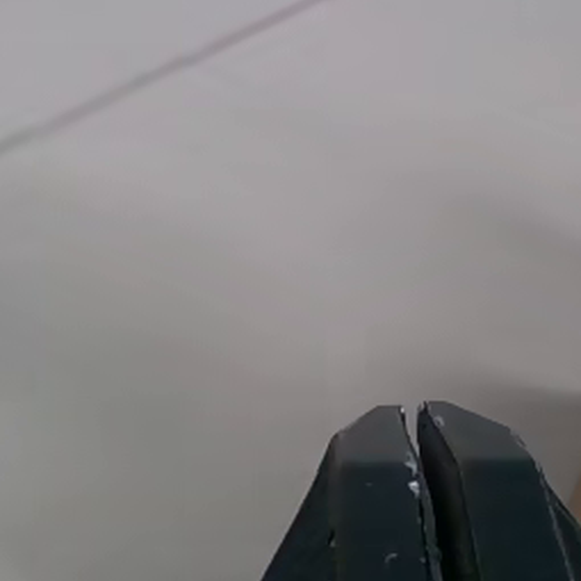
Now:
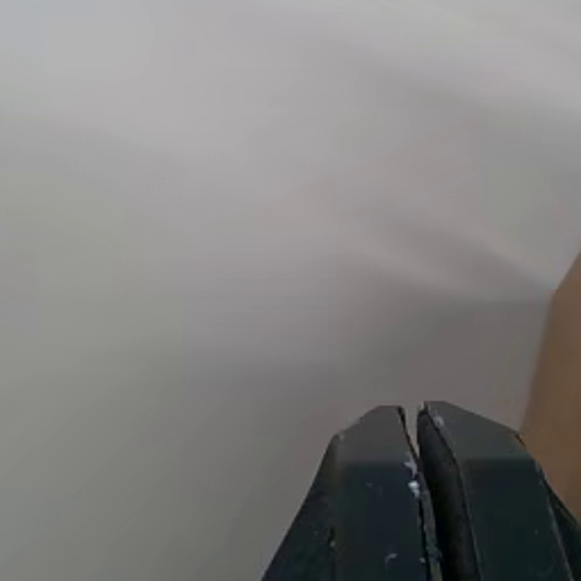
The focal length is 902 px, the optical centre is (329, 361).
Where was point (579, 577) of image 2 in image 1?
on the gripper
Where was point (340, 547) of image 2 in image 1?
on the gripper
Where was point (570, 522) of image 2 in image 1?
on the gripper
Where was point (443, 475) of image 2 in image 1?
on the gripper
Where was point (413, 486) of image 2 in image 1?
on the gripper
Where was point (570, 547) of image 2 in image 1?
on the gripper
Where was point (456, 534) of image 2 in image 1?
on the gripper
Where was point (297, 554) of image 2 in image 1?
on the gripper
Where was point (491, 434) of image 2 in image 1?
on the gripper
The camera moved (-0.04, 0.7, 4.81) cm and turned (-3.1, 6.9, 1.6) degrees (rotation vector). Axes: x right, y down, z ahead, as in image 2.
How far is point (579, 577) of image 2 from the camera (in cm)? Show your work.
In image 1: it moves with the camera, so can't triangulate
Depth ≈ 6.5 cm
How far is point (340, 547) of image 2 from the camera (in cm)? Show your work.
In image 1: it moves with the camera, so can't triangulate
Depth ≈ 6.7 cm
